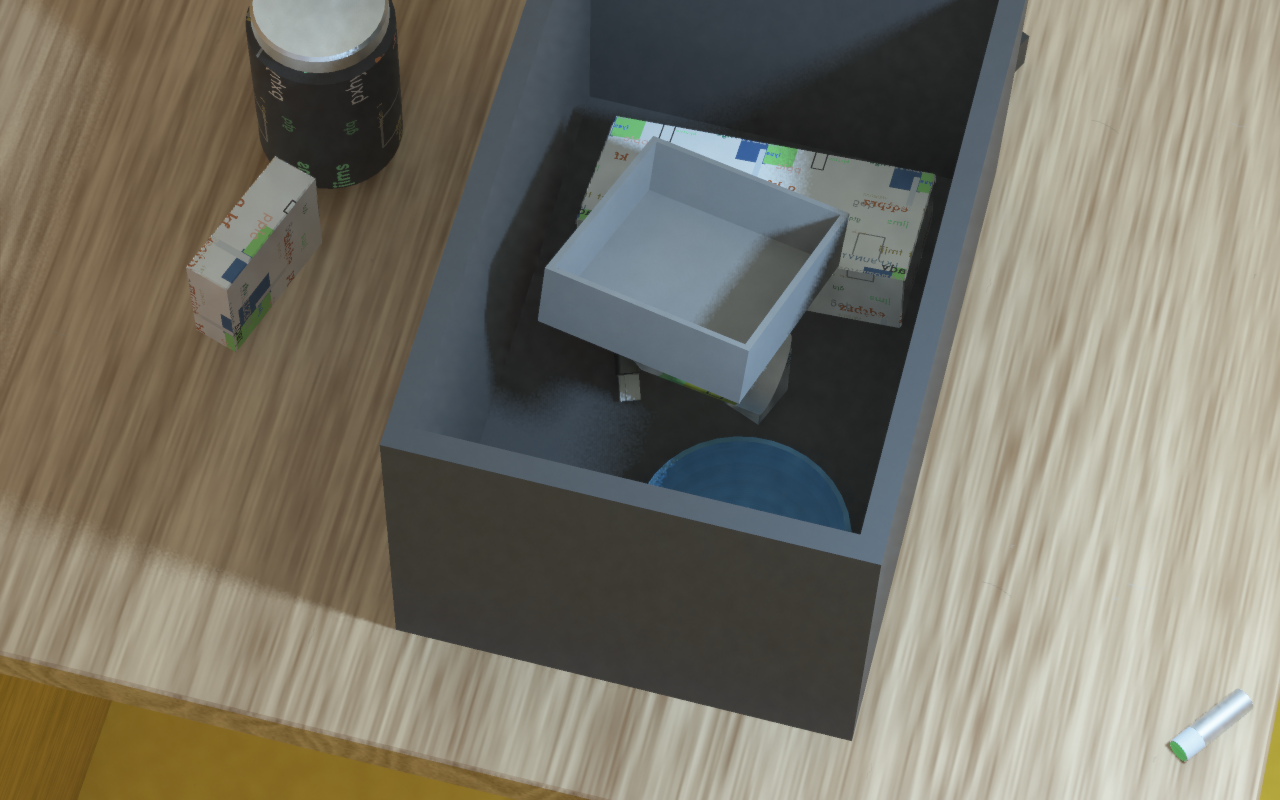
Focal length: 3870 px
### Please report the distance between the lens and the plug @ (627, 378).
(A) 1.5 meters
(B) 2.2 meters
B

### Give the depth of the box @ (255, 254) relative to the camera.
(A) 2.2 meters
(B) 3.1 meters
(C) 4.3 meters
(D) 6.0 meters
A

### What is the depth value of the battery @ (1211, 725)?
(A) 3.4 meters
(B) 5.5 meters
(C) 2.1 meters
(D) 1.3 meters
C

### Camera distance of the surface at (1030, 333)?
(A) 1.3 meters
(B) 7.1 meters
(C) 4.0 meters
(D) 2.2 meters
D

